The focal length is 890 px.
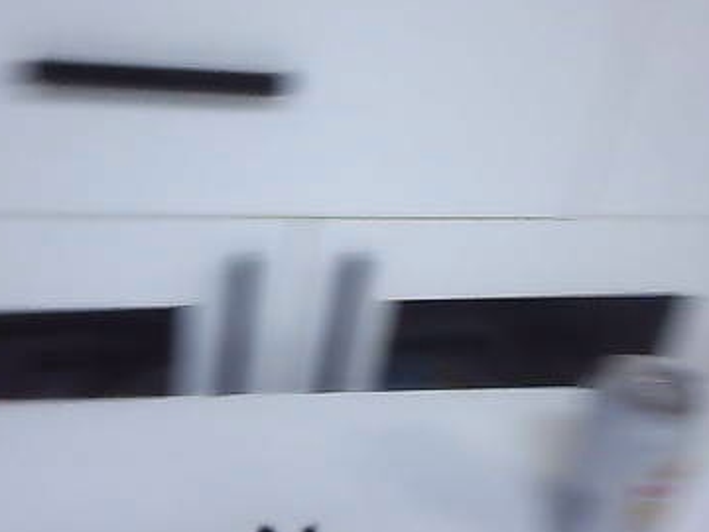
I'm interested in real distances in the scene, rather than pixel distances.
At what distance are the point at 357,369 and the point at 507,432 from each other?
0.125 metres

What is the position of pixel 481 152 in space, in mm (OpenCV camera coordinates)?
(86, -77, 600)

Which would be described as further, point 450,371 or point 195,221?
point 450,371

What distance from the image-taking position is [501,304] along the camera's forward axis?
0.682 metres

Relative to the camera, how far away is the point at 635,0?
0.560 meters

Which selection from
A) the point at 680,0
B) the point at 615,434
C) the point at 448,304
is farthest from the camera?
the point at 448,304

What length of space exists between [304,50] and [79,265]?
7.97 inches

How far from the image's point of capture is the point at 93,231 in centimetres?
57.3

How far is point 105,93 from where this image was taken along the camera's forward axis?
20.58 inches

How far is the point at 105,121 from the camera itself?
0.533 meters

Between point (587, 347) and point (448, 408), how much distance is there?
0.519ft

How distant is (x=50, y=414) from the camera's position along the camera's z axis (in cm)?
58.5

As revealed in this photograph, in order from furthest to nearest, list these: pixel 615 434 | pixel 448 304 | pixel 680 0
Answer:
pixel 448 304 > pixel 680 0 > pixel 615 434

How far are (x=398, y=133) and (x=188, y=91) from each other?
0.458ft

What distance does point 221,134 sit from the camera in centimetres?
55.3

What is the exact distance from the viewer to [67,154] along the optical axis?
0.539m

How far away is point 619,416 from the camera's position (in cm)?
47.3

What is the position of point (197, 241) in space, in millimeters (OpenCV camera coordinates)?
(-103, -16, 592)

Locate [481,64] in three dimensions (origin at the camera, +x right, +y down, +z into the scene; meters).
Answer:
(0.081, -0.129, 0.563)

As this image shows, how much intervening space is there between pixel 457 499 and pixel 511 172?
0.720 ft

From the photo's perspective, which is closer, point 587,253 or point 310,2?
point 310,2

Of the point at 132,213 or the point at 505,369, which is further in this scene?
the point at 505,369

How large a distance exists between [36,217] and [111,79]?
11.0 centimetres
